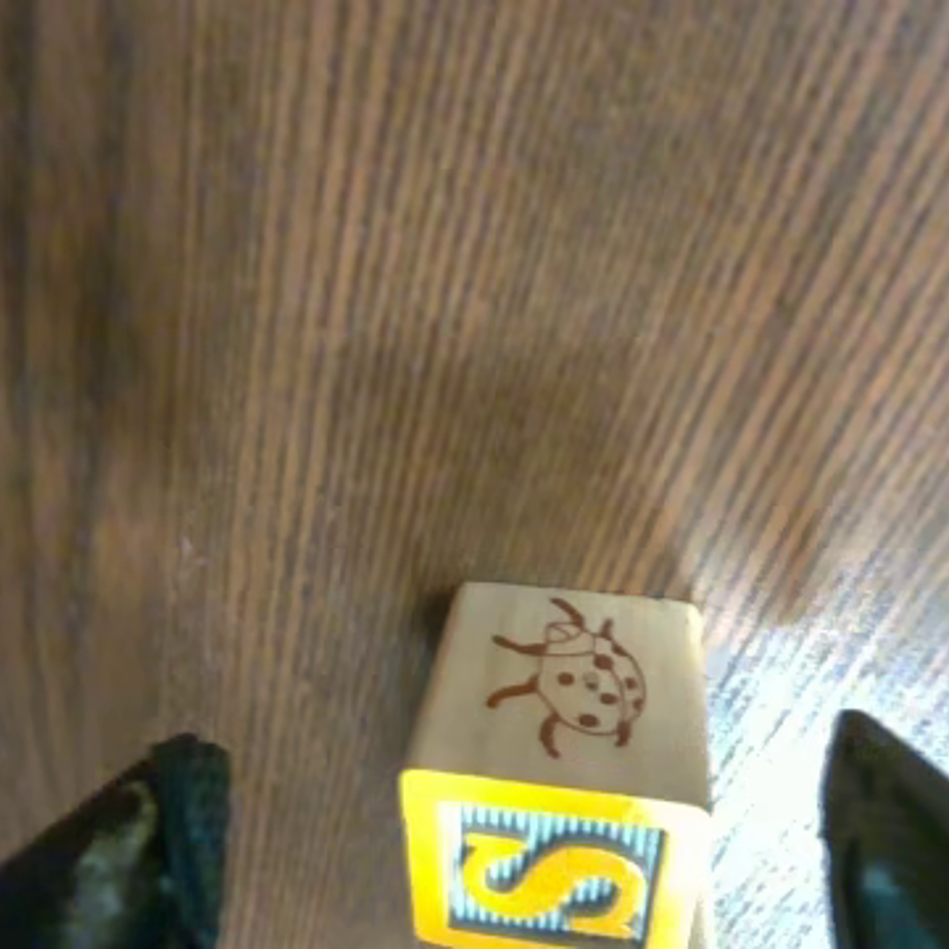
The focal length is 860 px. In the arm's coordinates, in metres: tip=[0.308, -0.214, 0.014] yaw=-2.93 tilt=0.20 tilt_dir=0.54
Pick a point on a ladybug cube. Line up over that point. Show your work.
Ladybug cube: at (557, 778)
Where the gripper would land: (488, 779)
Offset right in the picture: about 0.008 m
Offset up in the picture: about 0.010 m
Picture right, in the arm's axes = (cos(yaw), sin(yaw)) = (cos(-2.93), sin(-2.93)) = (-0.978, -0.210)
Picture up, in the arm's axes = (-sin(yaw), cos(yaw)) = (0.210, -0.978)
Move = offset right * picture right + offset up * picture up = 0.008 * (-0.978, -0.210) + 0.010 * (0.210, -0.978) = (-0.006, -0.011) m
Goal = tip + move = (0.308, -0.214) + (-0.006, -0.011) = (0.302, -0.225) m
Distance to move = sqrt((-0.006)^2 + (-0.011)^2) = 0.013 m
Lined up before the move (within 0.02 m)? 0.013 < 0.02, so yes
